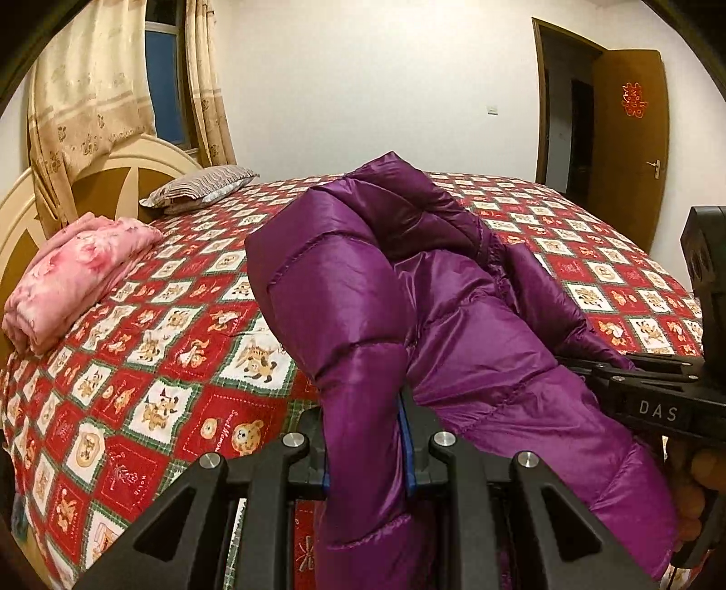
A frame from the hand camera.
In terms of distance to the camera, which is greater: the point at (352, 92) or the striped pillow? (Use null if it's out of view.)
point at (352, 92)
Point to a bed, then give the depth in millimeters. (Use null if it's out of view.)
(191, 291), 443 millimetres
